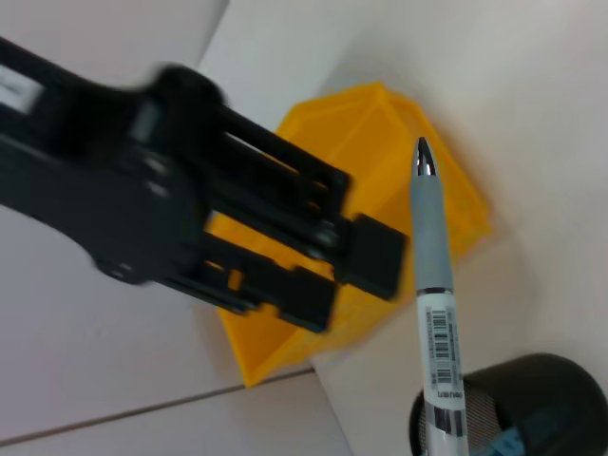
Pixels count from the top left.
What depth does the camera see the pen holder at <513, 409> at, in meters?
0.316 m
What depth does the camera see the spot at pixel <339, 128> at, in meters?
0.447 m
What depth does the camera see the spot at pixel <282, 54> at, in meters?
0.615 m
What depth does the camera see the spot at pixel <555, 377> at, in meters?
0.359 m
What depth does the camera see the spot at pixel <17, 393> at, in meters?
0.428 m
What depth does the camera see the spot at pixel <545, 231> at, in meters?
0.401 m
